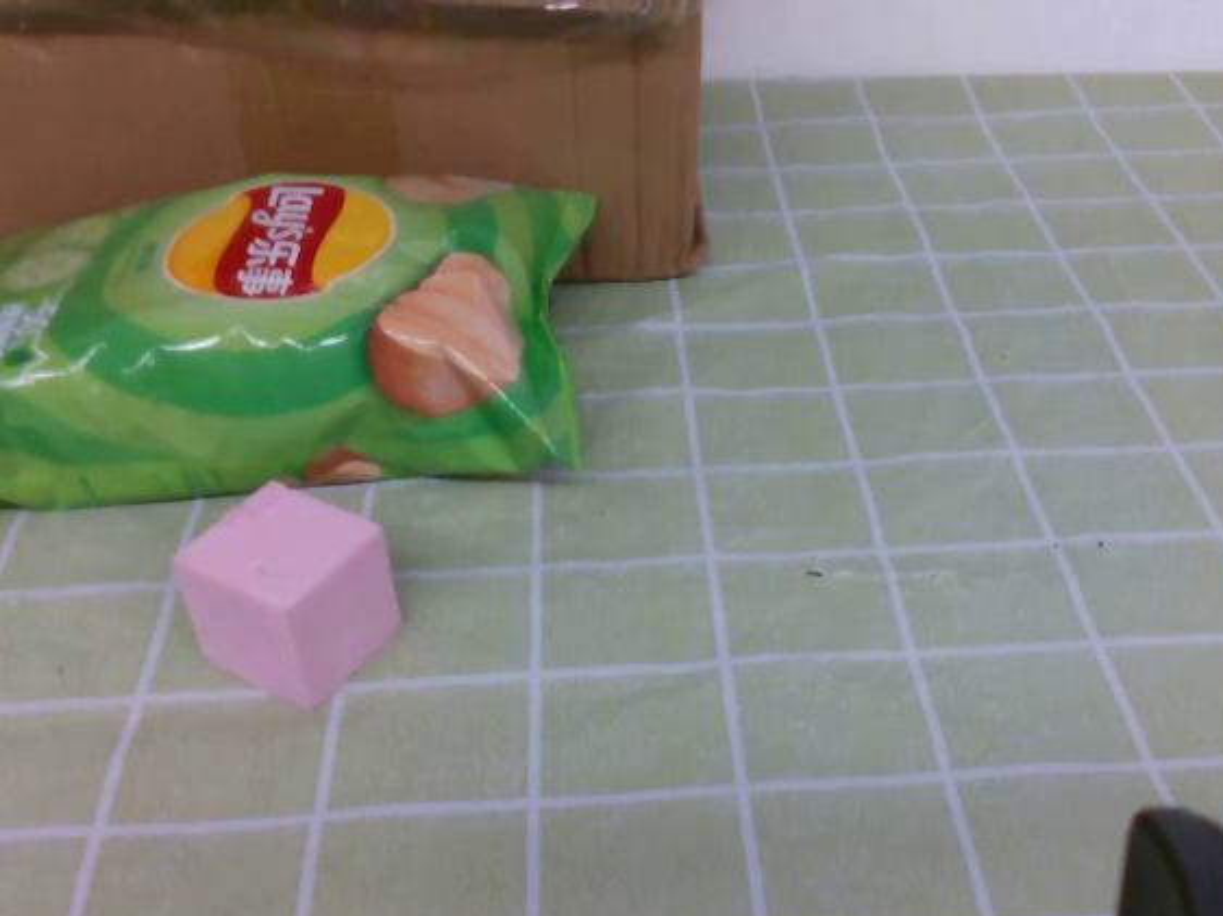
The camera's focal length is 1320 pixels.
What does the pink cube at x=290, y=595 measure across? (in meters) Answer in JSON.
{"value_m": 0.055}

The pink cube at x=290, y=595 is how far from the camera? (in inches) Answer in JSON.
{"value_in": 12.3}

